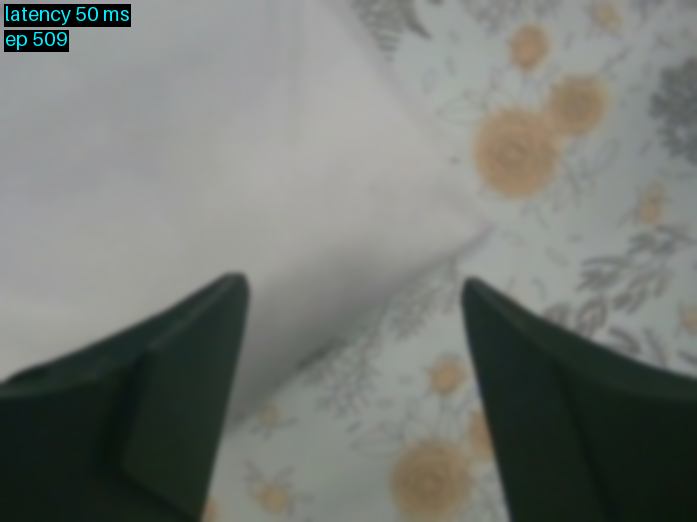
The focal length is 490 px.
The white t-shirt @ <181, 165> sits 11.2 centimeters from the gripper's fingertips.
